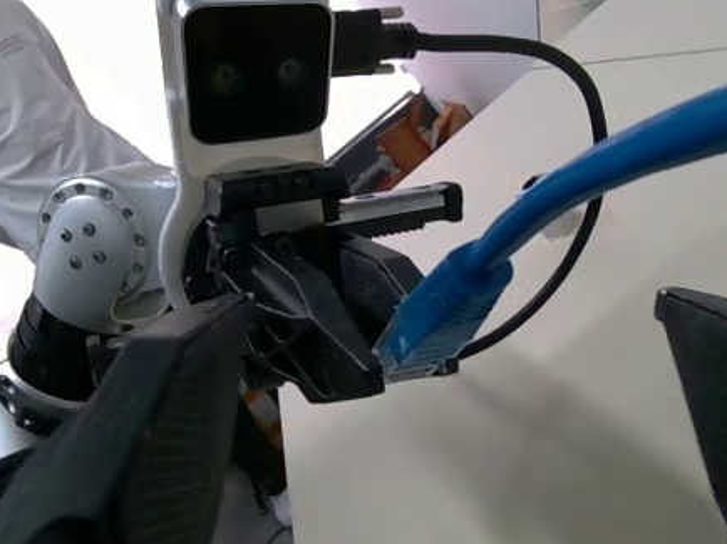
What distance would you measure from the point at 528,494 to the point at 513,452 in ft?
0.078

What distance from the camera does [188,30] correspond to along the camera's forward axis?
0.529ft

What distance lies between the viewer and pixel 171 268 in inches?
8.38

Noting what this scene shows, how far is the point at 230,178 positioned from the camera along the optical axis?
7.46 inches

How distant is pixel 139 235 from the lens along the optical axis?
0.278 m

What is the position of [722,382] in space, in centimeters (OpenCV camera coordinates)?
(4.5, 1.4, 8.0)

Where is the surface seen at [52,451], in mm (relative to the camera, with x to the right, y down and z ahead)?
(-31, 18, 67)

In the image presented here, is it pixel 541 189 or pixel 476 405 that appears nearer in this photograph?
pixel 541 189

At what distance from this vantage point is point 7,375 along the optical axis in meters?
0.321

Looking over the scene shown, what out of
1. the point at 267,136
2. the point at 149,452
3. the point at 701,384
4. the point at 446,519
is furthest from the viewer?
the point at 446,519

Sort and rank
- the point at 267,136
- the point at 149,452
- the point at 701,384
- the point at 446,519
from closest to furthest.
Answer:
1. the point at 149,452
2. the point at 701,384
3. the point at 267,136
4. the point at 446,519

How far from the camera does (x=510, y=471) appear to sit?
0.858 feet

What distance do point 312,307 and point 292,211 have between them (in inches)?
2.01

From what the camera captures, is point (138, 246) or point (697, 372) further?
point (138, 246)

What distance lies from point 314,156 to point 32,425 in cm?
22.0

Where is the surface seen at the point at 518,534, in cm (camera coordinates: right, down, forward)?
(5.5, 9.3, 23.5)

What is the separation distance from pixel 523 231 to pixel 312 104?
0.362 ft

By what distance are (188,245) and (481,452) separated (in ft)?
0.501

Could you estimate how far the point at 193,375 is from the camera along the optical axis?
76 millimetres

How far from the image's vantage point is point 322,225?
19.9 centimetres

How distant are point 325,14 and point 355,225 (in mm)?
67

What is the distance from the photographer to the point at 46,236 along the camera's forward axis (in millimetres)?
286

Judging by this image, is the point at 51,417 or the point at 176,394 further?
the point at 51,417
